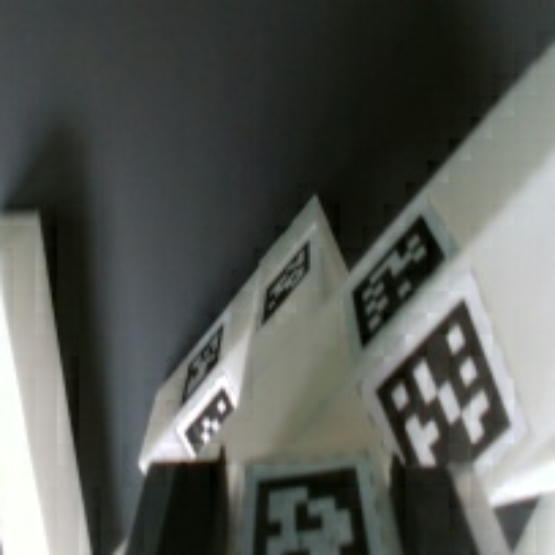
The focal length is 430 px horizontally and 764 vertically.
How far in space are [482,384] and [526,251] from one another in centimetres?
1.7

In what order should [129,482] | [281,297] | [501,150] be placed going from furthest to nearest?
1. [129,482]
2. [281,297]
3. [501,150]

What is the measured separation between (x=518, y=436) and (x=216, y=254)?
0.128m

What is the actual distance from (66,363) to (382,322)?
166mm

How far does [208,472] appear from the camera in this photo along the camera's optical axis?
0.078 meters

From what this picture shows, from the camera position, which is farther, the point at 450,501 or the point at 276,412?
the point at 276,412

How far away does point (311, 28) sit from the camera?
0.169 meters

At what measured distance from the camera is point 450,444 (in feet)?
0.287

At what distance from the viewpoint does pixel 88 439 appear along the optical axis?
0.212 meters

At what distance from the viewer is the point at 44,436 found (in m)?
0.189

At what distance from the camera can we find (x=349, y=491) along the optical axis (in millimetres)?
74

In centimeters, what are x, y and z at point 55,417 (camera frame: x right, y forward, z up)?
(-10.1, 19.7, -3.6)

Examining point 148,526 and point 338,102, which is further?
point 338,102

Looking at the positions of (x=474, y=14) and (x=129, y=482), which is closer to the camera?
(x=474, y=14)

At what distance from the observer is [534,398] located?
0.293 feet

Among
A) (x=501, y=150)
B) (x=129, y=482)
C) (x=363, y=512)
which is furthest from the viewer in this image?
(x=129, y=482)

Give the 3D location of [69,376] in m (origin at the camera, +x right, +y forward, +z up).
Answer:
(-0.099, 0.206, -0.027)

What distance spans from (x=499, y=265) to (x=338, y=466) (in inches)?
1.55

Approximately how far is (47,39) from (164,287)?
0.074m

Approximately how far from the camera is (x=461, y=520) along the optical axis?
69mm

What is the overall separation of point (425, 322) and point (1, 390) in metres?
0.166

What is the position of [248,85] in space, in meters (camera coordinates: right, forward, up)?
(-0.012, 0.175, 0.044)

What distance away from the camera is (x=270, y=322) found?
0.461 ft
